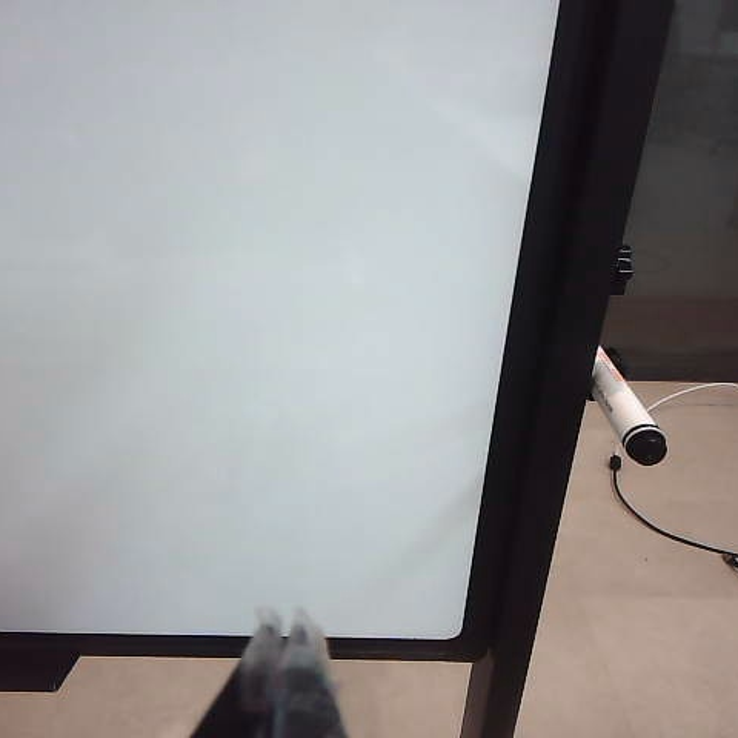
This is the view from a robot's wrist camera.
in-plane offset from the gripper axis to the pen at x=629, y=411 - Right 120 mm, down 83 mm.
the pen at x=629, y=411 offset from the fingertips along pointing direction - 175 mm.
